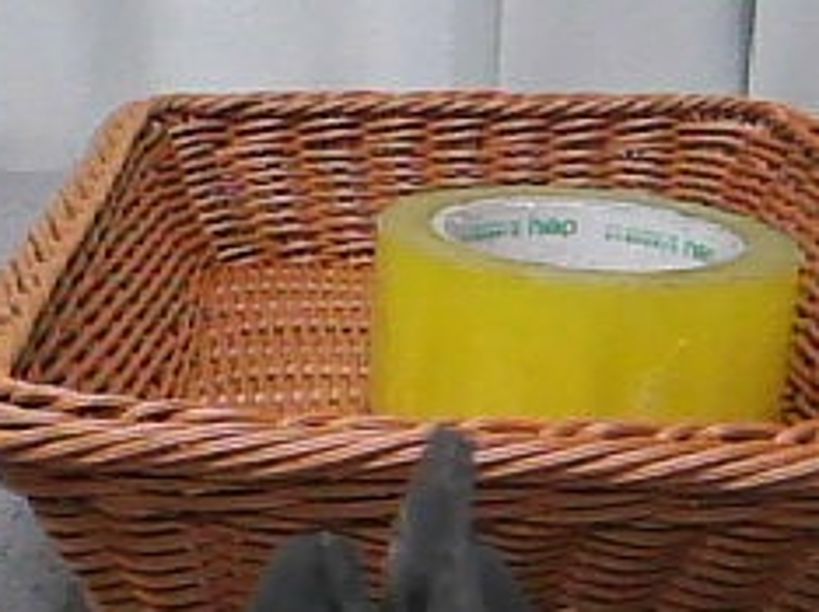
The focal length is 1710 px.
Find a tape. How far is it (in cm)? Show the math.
Pixel: (582, 306)
Opposite edges: (372, 299), (799, 309)
Apparent size = √((799 − 372)² + (309 − 299)²) = 427 px
Actual size ≈ 10.7 cm
Depth = focal length × actual size ÷ apparent size = 1710 × 10.7 ÷ 427 = 42.9 cm
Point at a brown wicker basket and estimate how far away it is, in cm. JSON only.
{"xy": [327, 435], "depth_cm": 30.0}
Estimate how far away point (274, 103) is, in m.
0.613
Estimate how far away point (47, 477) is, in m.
0.306
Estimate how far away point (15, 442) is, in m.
0.300
